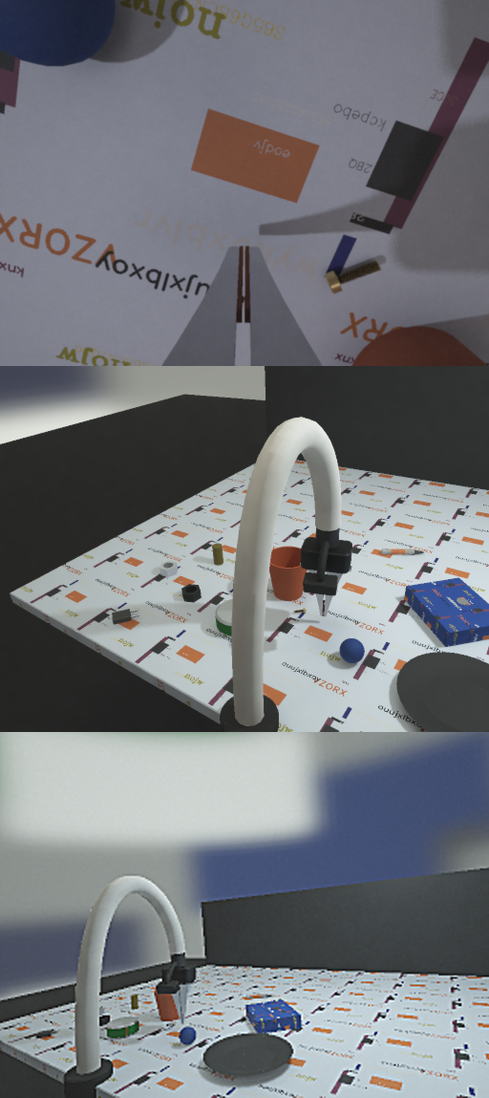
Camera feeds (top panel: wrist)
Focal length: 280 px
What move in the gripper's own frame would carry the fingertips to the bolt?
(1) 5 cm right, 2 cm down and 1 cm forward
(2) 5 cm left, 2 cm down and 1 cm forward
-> 1
